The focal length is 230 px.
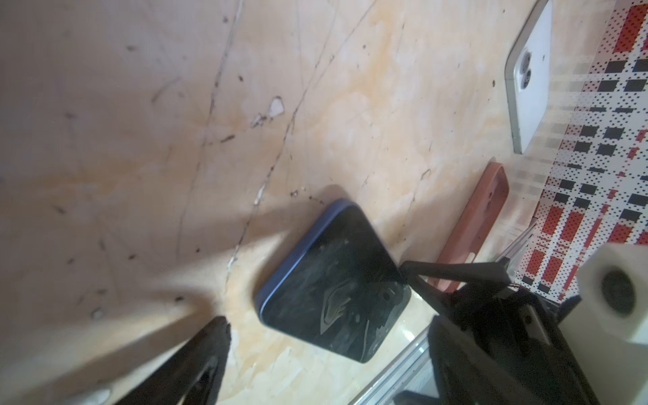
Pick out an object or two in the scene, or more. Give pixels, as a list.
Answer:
- rust-pink case (487, 210)

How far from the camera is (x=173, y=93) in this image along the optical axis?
68 mm

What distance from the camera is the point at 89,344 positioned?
0.07 m

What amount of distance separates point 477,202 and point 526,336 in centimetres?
12.2

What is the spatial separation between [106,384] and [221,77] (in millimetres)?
109

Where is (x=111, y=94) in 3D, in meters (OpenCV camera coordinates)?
(-0.058, -0.026, 0.061)

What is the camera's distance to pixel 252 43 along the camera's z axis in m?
0.08

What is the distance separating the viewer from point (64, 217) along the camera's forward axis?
6.2cm

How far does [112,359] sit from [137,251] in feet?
0.13

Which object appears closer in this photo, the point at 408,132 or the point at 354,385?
the point at 408,132

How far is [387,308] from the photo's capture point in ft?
0.60

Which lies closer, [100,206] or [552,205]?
[100,206]

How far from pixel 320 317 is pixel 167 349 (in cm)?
7.3

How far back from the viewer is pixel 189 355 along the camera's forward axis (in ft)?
0.23

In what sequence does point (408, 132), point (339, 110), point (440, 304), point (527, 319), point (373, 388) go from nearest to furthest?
1. point (339, 110)
2. point (408, 132)
3. point (527, 319)
4. point (440, 304)
5. point (373, 388)

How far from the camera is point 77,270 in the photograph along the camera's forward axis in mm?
67

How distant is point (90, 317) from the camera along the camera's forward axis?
2.87 inches

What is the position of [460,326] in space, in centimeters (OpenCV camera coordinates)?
(11.5, 10.4, 20.0)
